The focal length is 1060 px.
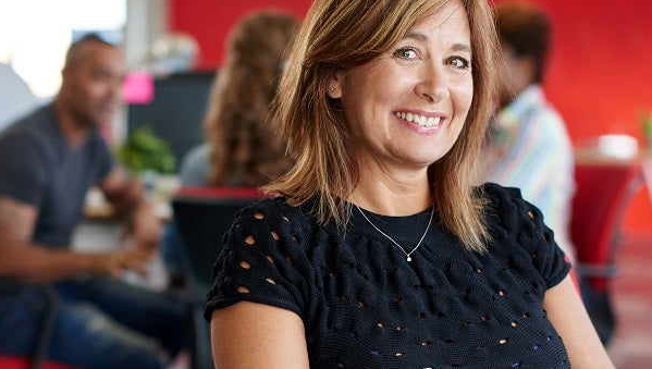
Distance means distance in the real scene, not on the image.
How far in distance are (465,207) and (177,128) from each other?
3399mm

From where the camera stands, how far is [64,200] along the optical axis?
3.16 metres

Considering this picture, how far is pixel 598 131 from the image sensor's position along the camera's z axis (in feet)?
32.9

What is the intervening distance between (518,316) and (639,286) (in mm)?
6135

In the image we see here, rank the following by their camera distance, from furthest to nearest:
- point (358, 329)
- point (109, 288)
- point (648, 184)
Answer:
1. point (648, 184)
2. point (109, 288)
3. point (358, 329)

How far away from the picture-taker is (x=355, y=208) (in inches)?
59.0

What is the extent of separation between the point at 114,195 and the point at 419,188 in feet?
6.92

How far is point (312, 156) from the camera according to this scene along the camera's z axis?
4.93 feet

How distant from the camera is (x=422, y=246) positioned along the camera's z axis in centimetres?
150

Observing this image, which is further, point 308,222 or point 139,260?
point 139,260

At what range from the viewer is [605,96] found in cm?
1003

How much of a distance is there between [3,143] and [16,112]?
1847 millimetres

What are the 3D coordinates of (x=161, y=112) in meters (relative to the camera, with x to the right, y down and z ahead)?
(-0.75, -0.33, 4.82)

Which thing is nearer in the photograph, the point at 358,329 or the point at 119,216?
the point at 358,329

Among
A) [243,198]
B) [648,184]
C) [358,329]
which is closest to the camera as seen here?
[358,329]

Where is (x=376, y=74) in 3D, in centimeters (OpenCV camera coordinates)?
(7, -15, 145)

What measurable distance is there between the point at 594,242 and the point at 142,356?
58.8 inches

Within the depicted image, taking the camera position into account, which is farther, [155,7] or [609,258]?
[155,7]

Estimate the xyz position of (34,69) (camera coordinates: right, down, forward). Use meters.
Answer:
(-3.10, -1.23, 11.23)

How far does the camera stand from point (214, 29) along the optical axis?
10.4m

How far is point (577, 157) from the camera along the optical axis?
7.43 meters

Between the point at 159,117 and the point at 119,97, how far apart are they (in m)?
1.53

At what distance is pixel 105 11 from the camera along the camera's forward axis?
35.8 ft
